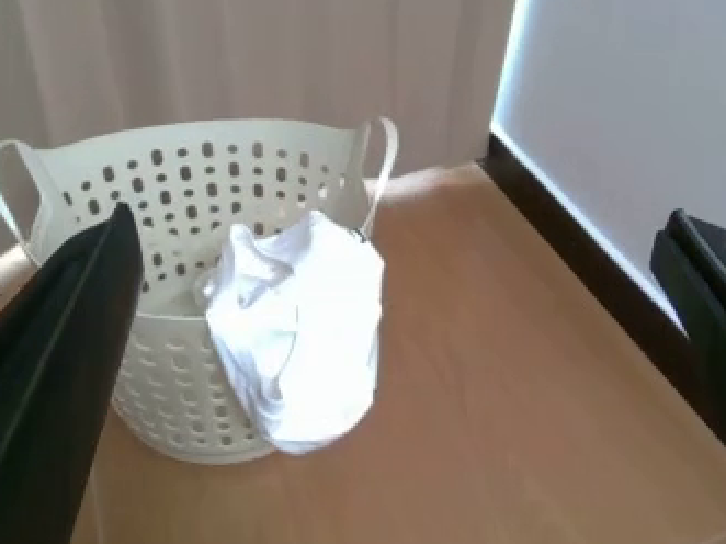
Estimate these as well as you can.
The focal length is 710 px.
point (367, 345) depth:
0.710 m
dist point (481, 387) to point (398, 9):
0.613 m
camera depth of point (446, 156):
1.410 m
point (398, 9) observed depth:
1.160 m
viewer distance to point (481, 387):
1.061 m
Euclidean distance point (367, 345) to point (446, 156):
0.777 m
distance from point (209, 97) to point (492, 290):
0.559 m
